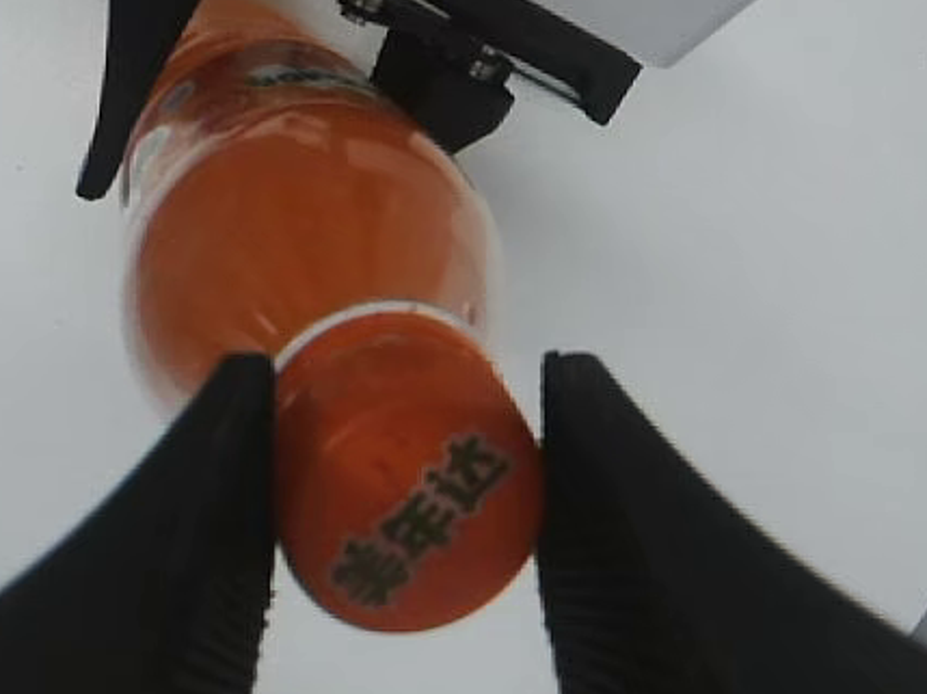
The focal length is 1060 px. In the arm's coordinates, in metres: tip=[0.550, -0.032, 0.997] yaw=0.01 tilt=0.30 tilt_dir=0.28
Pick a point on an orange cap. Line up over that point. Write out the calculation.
Orange cap: pixel (407, 498)
Where the gripper would land: (411, 442)
Error right in the image ≈ -0.004 m
Error up in the image ≈ 0.001 m
Image right, in the arm's axes = (cos(yaw), sin(yaw)) = (cos(0.01), sin(0.01)) = (1.000, 0.010)
Image up, in the arm's axes = (-sin(yaw), cos(yaw)) = (-0.010, 1.000)
Move = error right · image right + error up · image up = -0.004 · (1.000, 0.010) + 0.001 · (-0.010, 1.000) = (-0.004, 0.001) m
New position = tip + move = (0.550, -0.032) + (-0.004, 0.001) = (0.546, -0.031) m
Length of the move = √((-0.004)² + 0.001²) = 0.004 m
Already lined up (within 0.02 m)? 0.004 < 0.02, so yes
